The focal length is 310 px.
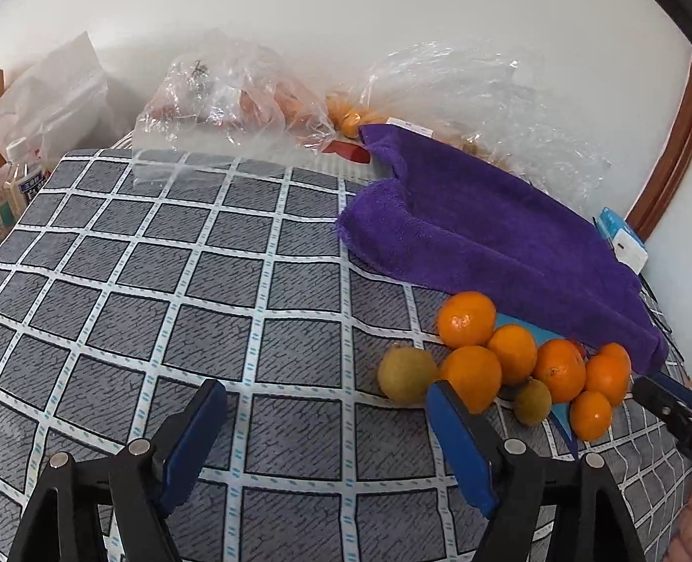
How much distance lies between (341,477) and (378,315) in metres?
0.087

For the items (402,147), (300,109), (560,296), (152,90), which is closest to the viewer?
(560,296)

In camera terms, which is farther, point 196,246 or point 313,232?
point 313,232

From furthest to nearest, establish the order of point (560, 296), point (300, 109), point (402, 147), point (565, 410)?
1. point (402, 147)
2. point (300, 109)
3. point (560, 296)
4. point (565, 410)

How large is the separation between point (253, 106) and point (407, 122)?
0.188m

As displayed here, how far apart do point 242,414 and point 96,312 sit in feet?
0.296

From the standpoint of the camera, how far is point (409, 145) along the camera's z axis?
0.985ft

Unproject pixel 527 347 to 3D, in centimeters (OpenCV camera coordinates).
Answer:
(9.7, 3.3, 14.2)

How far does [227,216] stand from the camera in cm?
18.5

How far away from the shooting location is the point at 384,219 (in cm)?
17.4

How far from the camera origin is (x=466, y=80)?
337mm

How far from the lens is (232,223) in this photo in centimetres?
18.2

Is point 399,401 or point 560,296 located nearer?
point 399,401

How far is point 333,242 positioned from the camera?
0.186 m

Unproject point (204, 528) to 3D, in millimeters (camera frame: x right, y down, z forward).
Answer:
(-47, 84, 72)

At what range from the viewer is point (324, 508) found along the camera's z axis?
0.292 feet

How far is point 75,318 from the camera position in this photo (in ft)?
0.351

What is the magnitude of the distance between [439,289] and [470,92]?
340 millimetres

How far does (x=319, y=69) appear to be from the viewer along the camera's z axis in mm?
367

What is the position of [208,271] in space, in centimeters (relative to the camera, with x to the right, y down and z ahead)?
(-7.2, -0.6, 15.2)

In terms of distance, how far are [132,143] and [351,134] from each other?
24.8 centimetres

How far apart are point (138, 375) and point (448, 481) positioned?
0.140 metres

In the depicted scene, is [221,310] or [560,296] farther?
[560,296]
